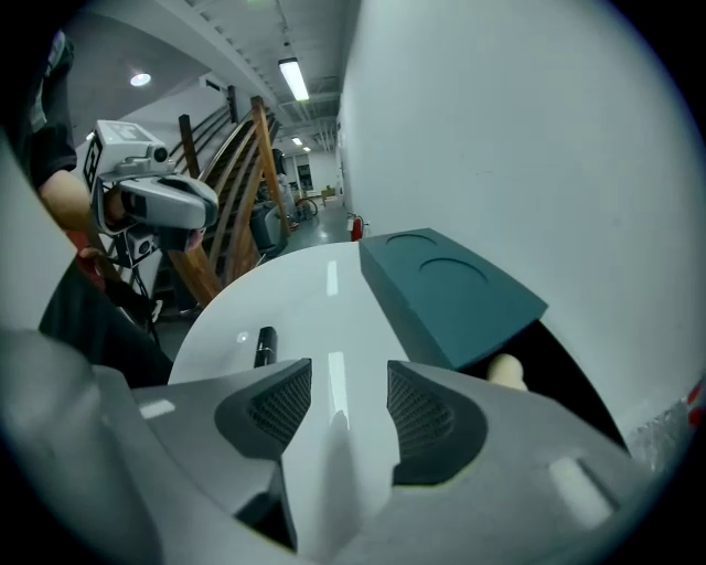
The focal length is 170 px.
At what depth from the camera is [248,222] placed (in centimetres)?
192.0

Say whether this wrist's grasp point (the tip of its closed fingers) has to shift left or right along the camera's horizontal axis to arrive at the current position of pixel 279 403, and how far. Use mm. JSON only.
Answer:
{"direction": "left", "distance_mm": 28}

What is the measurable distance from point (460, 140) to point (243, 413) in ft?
1.697

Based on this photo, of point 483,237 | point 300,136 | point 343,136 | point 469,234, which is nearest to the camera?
point 483,237

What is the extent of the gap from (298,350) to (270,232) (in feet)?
8.212

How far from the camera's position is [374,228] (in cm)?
139.1

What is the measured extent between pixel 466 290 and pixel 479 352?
0.076m

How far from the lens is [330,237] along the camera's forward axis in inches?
108.58

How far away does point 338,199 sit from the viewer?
4.394 meters

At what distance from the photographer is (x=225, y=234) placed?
156.9cm

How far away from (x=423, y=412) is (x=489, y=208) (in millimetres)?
368

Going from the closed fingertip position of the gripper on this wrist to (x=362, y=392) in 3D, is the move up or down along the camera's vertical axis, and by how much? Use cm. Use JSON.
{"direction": "down", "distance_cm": 6.3}

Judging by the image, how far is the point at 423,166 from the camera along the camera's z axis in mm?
456

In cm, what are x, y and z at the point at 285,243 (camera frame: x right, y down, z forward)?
(-110.1, -63.1, 269.3)

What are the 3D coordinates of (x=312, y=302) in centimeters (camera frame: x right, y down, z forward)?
(-6.3, 3.8, 27.6)

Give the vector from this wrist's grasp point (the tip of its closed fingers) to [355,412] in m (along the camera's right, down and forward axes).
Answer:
(0.013, 0.075, 0.030)

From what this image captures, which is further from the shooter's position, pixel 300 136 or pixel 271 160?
pixel 300 136

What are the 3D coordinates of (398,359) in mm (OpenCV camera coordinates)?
(57, 92, 179)

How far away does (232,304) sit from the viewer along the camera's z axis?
0.291 metres

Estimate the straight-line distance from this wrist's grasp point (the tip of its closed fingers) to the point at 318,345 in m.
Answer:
0.110

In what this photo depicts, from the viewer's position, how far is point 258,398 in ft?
0.179

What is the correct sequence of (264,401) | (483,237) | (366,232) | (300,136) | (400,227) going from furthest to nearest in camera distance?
1. (300,136)
2. (366,232)
3. (400,227)
4. (483,237)
5. (264,401)

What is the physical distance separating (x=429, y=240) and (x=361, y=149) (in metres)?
1.534

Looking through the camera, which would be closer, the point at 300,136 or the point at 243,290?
the point at 243,290

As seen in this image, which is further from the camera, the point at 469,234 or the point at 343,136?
the point at 343,136

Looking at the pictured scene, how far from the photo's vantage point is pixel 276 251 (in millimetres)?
2392

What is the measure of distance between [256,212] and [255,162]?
82.8 cm
